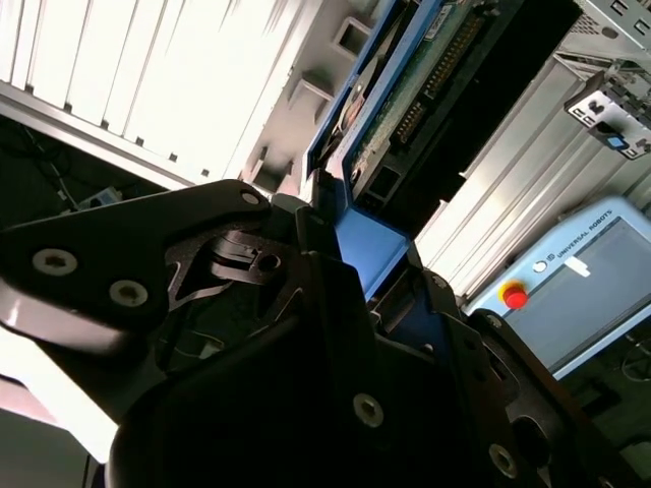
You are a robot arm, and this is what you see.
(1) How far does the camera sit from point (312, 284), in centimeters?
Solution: 8.9 centimeters
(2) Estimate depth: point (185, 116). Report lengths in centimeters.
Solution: 44.4 centimeters
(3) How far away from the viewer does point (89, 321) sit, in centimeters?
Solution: 6.2 centimeters
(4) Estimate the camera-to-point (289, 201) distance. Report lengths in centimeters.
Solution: 12.9 centimeters
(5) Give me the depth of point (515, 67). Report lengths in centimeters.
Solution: 11.1 centimeters
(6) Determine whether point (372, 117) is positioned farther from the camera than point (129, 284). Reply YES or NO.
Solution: YES
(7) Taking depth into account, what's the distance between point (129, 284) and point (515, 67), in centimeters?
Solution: 11.2 centimeters
